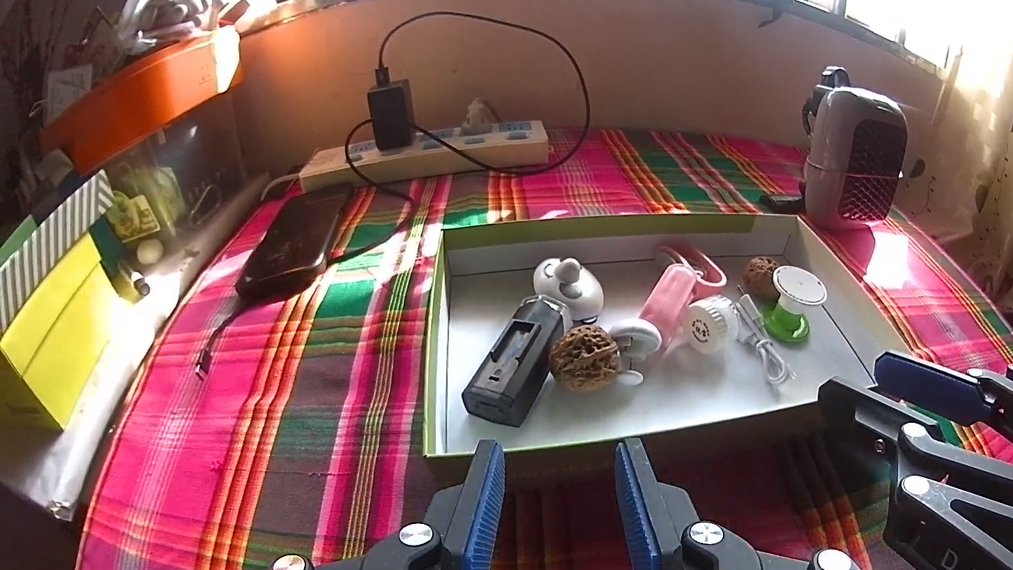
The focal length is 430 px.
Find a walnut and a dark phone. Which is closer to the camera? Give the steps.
Walnut: at (583, 357), depth ≈ 18.3 cm
Dark phone: at (292, 253), depth ≈ 26.8 cm
Depths: 18.3 < 26.8
Closer: walnut
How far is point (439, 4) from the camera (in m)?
0.36
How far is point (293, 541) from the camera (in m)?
0.14
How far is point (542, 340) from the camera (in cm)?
19.3
